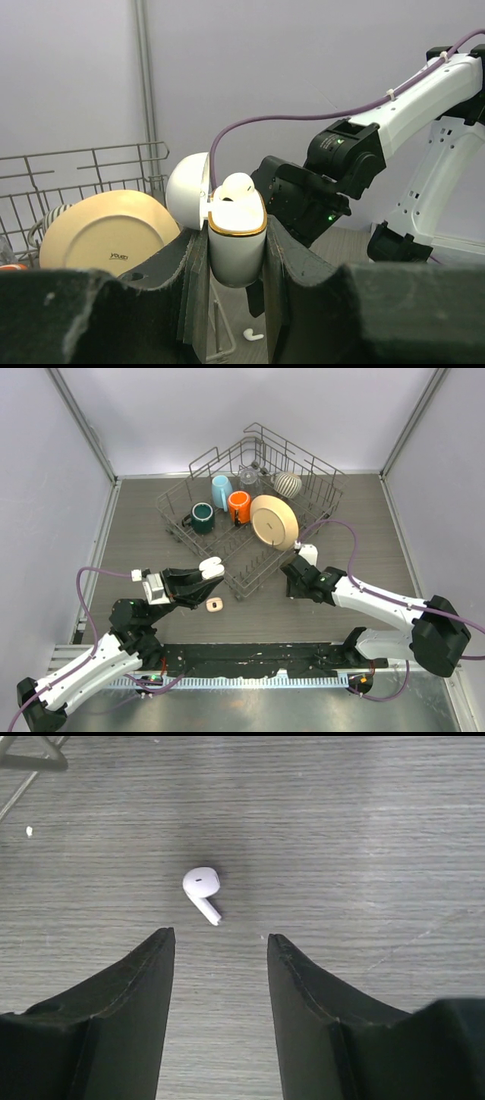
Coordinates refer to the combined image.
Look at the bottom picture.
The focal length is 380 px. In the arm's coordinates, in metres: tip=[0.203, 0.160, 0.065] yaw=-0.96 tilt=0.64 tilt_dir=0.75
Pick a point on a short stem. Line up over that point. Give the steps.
Short stem: pixel (201, 890)
Going straight down, the gripper lands at: (231, 908)
Offset right in the picture ≈ -0.014 m
Offset up in the picture ≈ 0.012 m
Picture right, in the arm's axes = (cos(yaw), sin(yaw)) = (cos(-0.96), sin(-0.96)) = (0.574, -0.819)
Picture up, in the arm's axes = (-sin(yaw), cos(yaw)) = (0.819, 0.574)
Move = offset right * picture right + offset up * picture up = -0.014 * (0.574, -0.819) + 0.012 * (0.819, 0.574) = (0.002, 0.018) m
Target = tip + move = (0.203, 0.160) + (0.002, 0.018) = (0.205, 0.178) m
Length of the move = sqrt(0.002^2 + 0.018^2) = 0.018 m
Lined up to begin with (within 0.02 m)? 0.018 < 0.02, so yes
